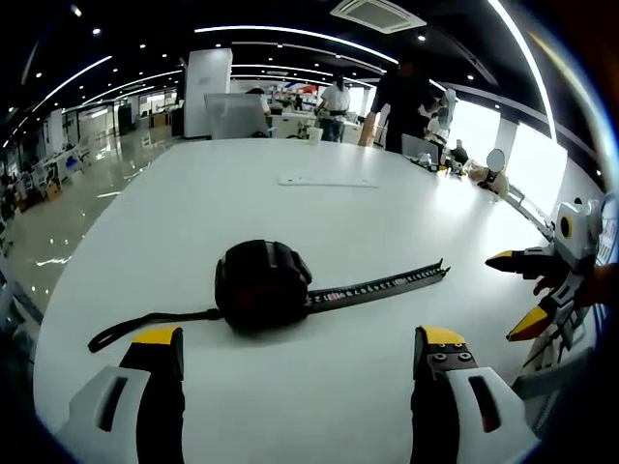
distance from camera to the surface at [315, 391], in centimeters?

Depth: 14.7 centimeters.

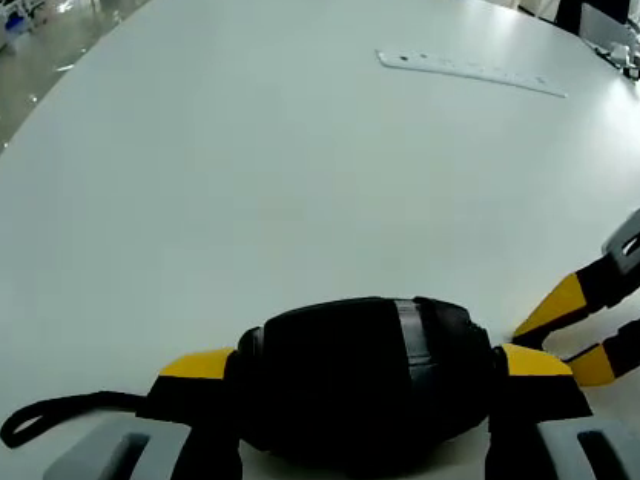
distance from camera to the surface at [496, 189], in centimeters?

Depth: 23.0 centimeters.

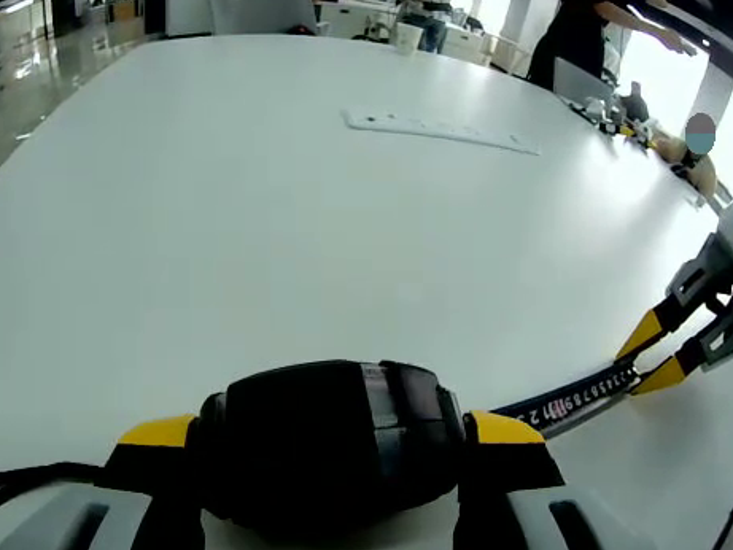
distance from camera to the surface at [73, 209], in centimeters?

Depth: 20.8 centimeters.

